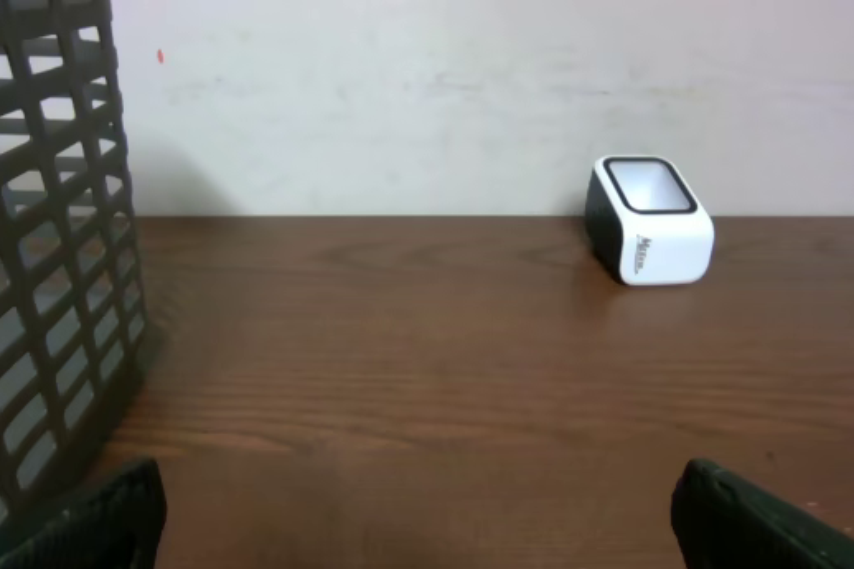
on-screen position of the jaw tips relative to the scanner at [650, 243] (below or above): Below
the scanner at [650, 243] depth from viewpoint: 0.48 m
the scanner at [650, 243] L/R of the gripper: Right
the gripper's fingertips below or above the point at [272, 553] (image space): Above
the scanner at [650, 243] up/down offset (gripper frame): Down 0.09 m
